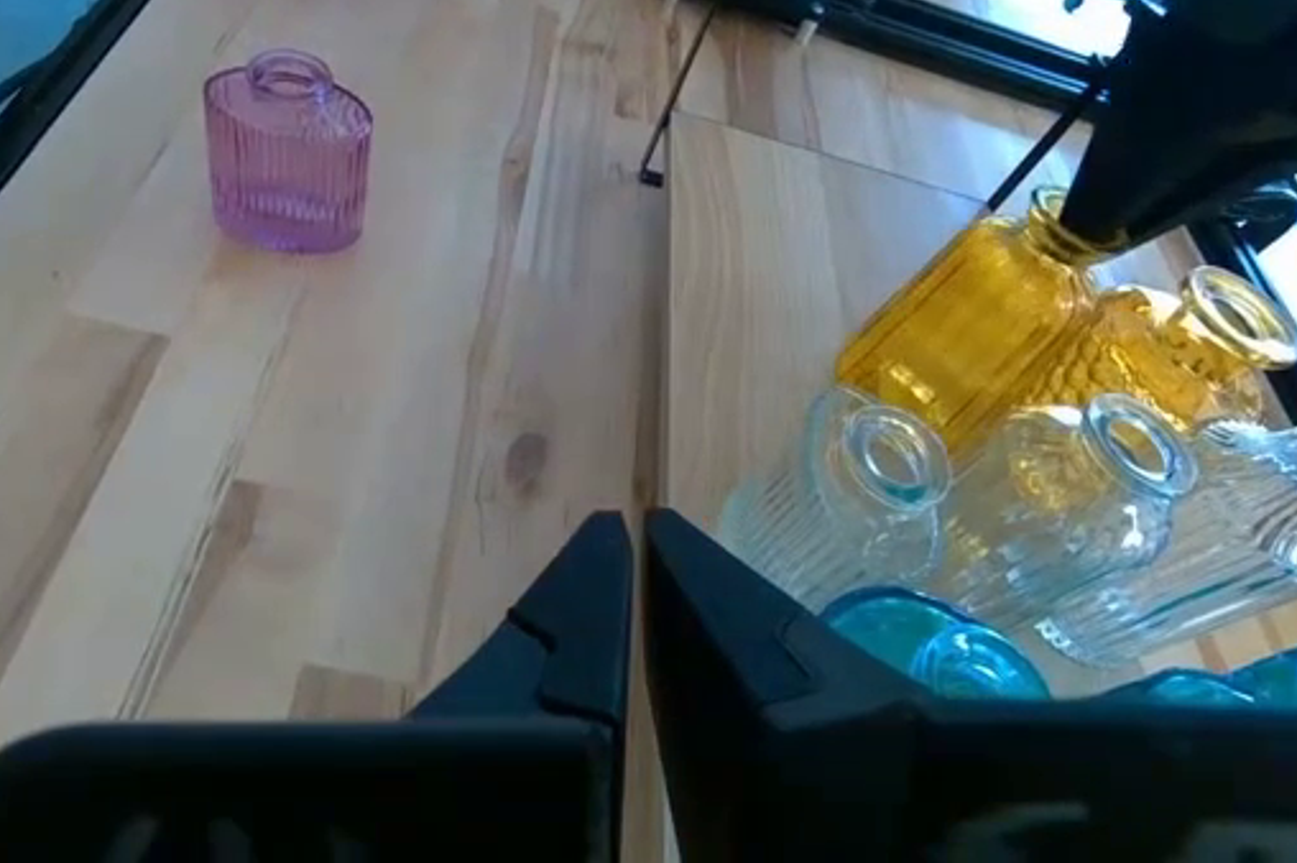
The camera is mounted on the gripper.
The ribbed pink vase near <287, 121> stays where it is. Does the small amber vase near <961, 335> need to move up or down in the image to get there?
Answer:
Up
When the small amber vase near <961, 335> is moved to the ribbed pink vase near <287, 121>, does it go right or left in the photo?
Answer:
Left
So the gripper opens to 14cm. Is the ribbed pink vase near <287, 121> too wide for it? Reply YES or NO.
Answer:
NO
